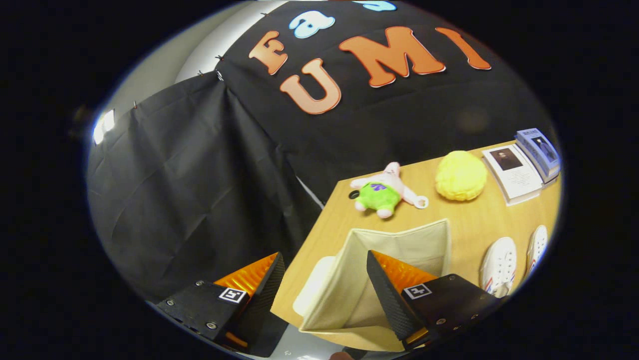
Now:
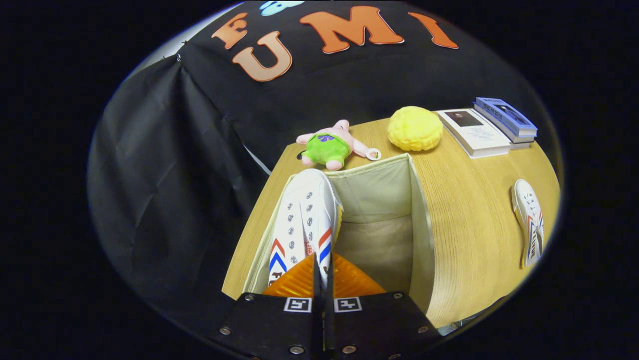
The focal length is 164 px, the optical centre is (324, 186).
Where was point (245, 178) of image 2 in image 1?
[296, 206]
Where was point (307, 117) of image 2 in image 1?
[357, 152]
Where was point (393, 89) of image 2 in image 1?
[440, 125]
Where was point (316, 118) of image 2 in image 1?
[366, 154]
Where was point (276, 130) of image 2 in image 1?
[328, 163]
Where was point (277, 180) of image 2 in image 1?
[329, 217]
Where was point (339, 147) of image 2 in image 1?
[391, 196]
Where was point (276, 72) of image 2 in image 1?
[327, 106]
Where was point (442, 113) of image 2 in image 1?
[487, 154]
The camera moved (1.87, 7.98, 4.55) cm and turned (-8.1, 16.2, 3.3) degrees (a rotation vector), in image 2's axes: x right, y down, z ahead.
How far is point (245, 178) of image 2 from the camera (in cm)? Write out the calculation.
Match in image 1: (296, 206)
Lens distortion: small
With the camera's turn undone = (296, 206) rotated by (8.1, -16.2, -3.3) degrees = (246, 186)
Shift in y = 186 - 178 = 8 px, too small to triangulate
Depth by eye ≈ 91.5 cm
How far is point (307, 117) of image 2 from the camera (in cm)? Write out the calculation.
Match in image 1: (357, 152)
Lens distortion: too large to triangulate
Depth by eye ≈ 75.8 cm
